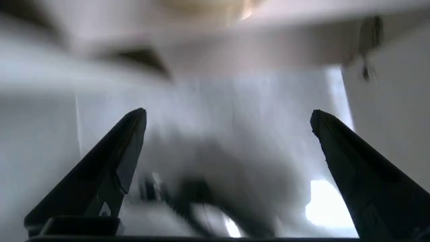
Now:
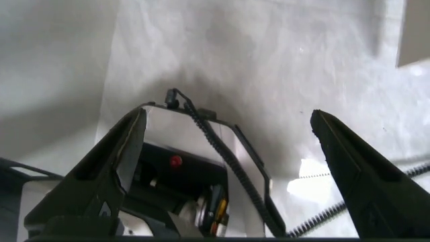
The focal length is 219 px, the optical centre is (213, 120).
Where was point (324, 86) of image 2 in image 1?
[310, 152]
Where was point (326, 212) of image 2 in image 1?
out of view
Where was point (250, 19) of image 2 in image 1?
[215, 101]
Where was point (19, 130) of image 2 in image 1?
out of view
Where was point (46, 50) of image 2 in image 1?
[10, 201]
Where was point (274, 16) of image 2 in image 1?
[237, 92]
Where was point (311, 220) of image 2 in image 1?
out of view
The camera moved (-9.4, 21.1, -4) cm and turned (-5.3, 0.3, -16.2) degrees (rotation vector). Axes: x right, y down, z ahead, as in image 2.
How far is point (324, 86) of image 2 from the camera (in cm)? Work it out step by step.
In image 1: (310, 152)
Lens distortion: small
With the camera's turn undone = (310, 152) rotated by (5.3, -0.3, 16.2) degrees = (298, 157)
Disparity in y = 157 − 86 = 71 px
Pixels from centre = 157 − 120 = 37 px
Depth = (focal length × move down − pixels from centre × move ahead) / disparity = (219 × 21.1 − 37 × (-4)) / 71 = (4620.9 − (-148)) / 71 = 4768.9 / 71 = 67.2 cm
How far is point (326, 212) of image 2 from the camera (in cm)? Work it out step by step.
In image 1: out of view, so can't triangulate
Depth by eye ≈ 66.6 cm
